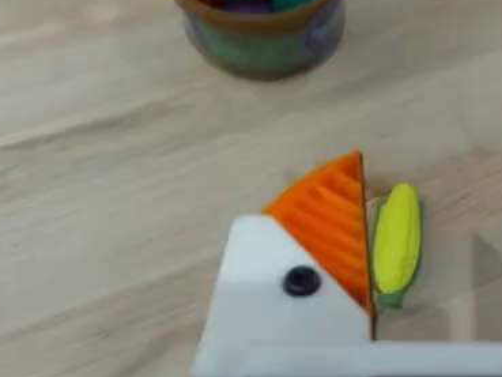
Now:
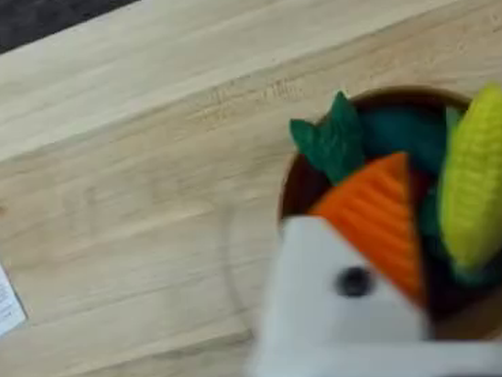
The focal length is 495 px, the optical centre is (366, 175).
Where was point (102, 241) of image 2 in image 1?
out of view
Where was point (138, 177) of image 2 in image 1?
[18, 29]
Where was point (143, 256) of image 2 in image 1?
[16, 86]
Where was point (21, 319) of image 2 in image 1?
out of view
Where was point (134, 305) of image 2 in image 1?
[1, 125]
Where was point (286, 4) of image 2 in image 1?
out of view
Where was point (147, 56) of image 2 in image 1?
out of view
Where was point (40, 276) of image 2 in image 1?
out of view
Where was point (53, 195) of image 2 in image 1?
out of view
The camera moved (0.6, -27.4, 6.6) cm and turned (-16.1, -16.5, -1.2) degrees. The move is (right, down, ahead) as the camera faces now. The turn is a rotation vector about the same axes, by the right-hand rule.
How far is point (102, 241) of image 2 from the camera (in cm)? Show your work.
In image 1: out of view, so can't triangulate
Depth ≈ 40.4 cm
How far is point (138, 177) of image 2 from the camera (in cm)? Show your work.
In image 1: (18, 29)
Lens distortion: small
Without the rotation = (18, 29) rotated by (16.1, 16.5, 1.2) degrees = (176, -111)
Shift in y = -111 - 177 = -288 px
Pixels from centre = -111 - 175 = -286 px
Depth = (focal length * move down - pixels from centre * move ahead) / shift = (495 * (-27.4) - (-286) * 6.6) / (-288) = (-13563 - (-1887.6)) / (-288) = -11675.4 / (-288) = 40.5 cm
